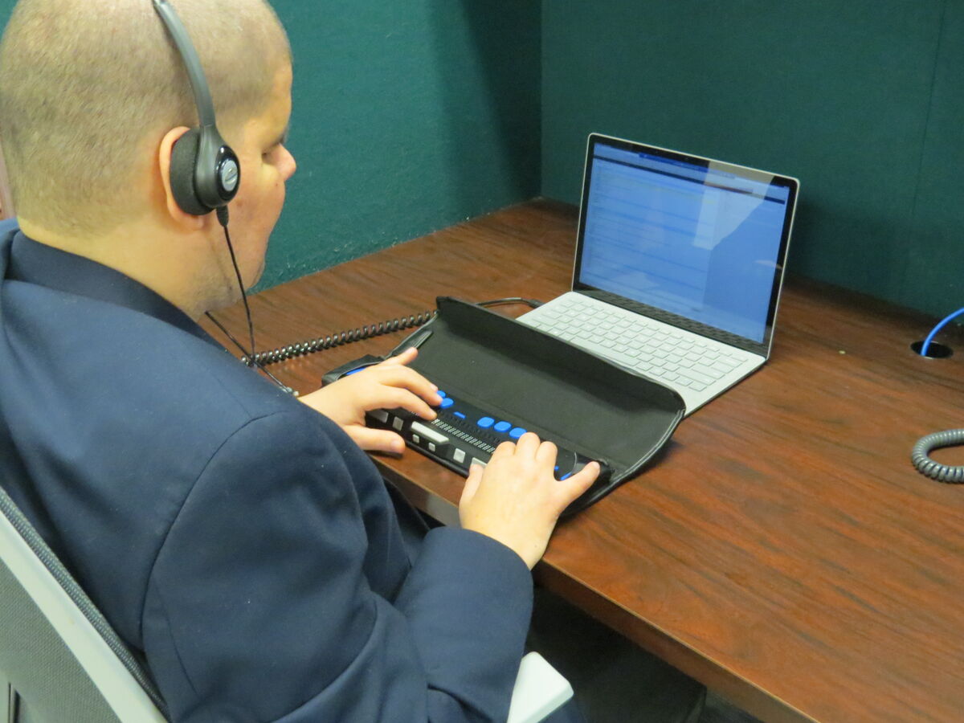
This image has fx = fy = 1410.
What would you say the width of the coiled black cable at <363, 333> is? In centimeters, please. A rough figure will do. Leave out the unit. 1
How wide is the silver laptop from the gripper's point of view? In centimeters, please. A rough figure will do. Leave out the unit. 29
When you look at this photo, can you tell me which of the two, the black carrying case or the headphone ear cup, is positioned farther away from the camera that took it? black carrying case
